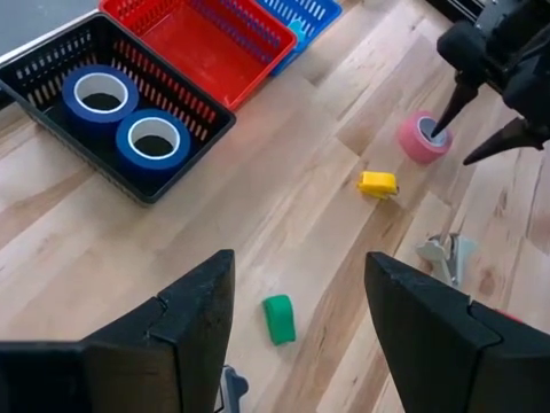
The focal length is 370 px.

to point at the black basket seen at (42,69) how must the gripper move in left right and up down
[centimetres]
19.6 to the left, 6.1 up
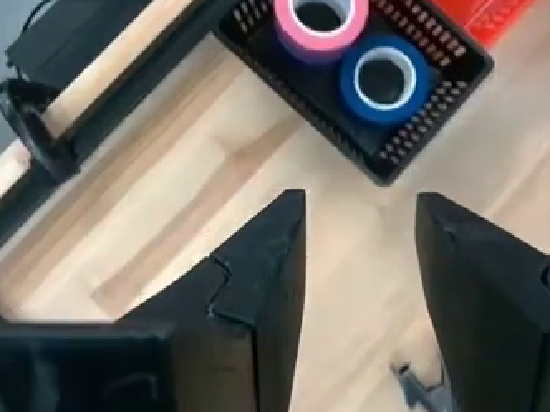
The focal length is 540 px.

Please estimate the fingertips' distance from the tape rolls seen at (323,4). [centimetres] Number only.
30.3
